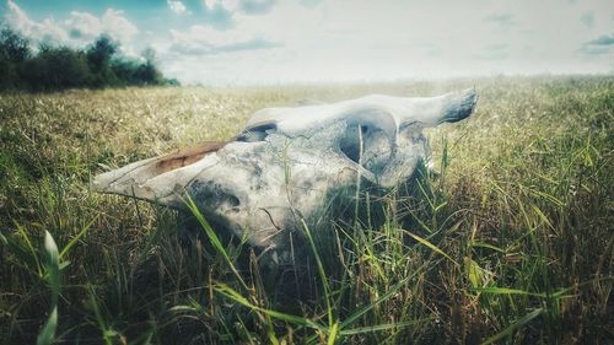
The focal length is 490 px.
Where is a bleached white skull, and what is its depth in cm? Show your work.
Location: (292, 163)
Edges: (97, 189), (469, 112)
Size in the image = sqrt((469 - 97)^2 + (189 - 112)^2) = 380 px
Physical size: about 51.3 cm
Distance from the camera = focal length * physical size / size in the image = 490 * 51.3 / 380 = 66.2 cm
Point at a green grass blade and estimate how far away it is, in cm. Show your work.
Location: (321, 274)
Edges: (302, 219), (332, 325)
Size in the image = sqrt((332 - 302)^2 + (325 - 219)^2) = 110 px
Physical size: about 11.4 cm
Distance from the camera = focal length * physical size / size in the image = 490 * 11.4 / 110 = 50.8 cm
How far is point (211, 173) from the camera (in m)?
0.610
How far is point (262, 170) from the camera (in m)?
0.631
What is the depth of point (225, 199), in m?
0.592
